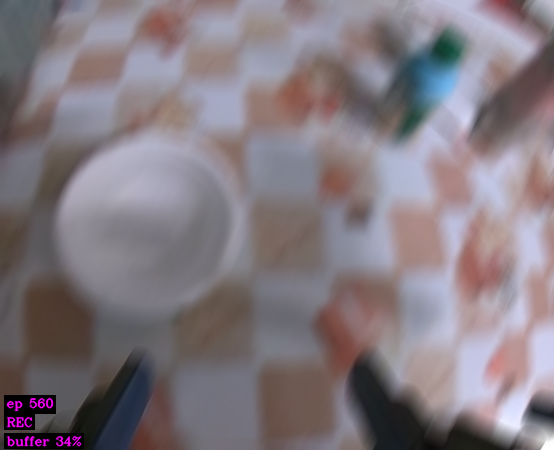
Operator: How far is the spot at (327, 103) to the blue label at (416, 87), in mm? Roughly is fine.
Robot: 100 millimetres
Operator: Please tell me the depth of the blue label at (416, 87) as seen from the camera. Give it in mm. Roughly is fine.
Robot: 251 millimetres from the camera.
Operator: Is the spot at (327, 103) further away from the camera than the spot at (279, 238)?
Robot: yes
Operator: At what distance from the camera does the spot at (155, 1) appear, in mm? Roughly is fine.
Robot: About 349 millimetres from the camera.
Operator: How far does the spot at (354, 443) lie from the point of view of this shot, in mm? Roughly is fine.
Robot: It's roughly 216 millimetres from the lens.
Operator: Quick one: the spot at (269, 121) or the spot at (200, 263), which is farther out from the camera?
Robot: It would be the spot at (269, 121).
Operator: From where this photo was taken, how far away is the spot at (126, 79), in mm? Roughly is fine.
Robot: Looks like 295 millimetres.
